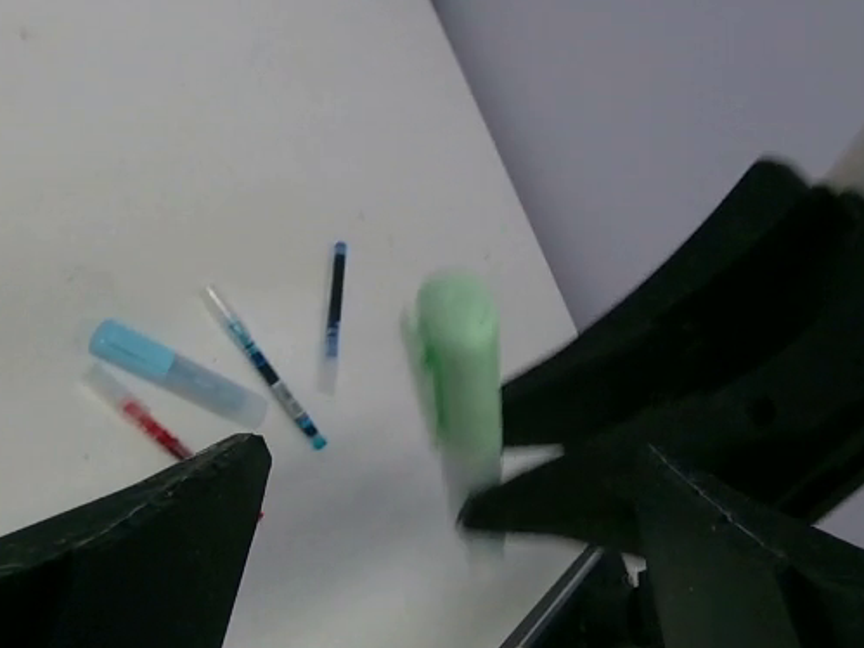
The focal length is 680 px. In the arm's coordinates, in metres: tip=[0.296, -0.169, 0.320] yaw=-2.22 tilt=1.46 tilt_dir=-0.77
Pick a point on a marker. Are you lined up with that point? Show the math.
Marker: at (456, 382)
Where the gripper would land, going straight down: (7, 624)
Error right in the image ~ -0.006 m (as if seen from straight overhead; perspective puts the point's pixel right of the landing spot)
Error up in the image ~ 0.013 m
Image right, in the arm's axes = (cos(yaw), sin(yaw)) = (cos(-2.22), sin(-2.22)) = (-0.605, -0.797)
Image up, in the arm's axes = (-sin(yaw), cos(yaw)) = (0.797, -0.605)
Move = error right * image right + error up * image up = -0.006 * (-0.605, -0.797) + 0.013 * (0.797, -0.605) = (0.014, -0.003) m
New position = tip + move = (0.296, -0.169) + (0.014, -0.003) = (0.310, -0.172) m
Length of the move = sqrt(0.014**2 + (-0.003)**2) = 0.014 m
Lined up (within 0.02 m)? 0.014 < 0.02, so yes
